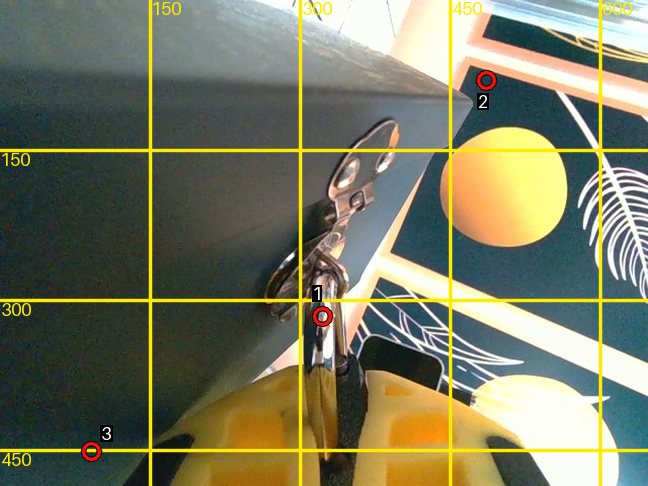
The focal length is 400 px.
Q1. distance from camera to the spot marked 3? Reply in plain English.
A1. I'd estimate 60mm.

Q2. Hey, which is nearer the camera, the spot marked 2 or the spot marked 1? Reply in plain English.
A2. The spot marked 1 is nearer the lens.

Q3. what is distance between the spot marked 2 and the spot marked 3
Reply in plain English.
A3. Around 660mm, point to point.

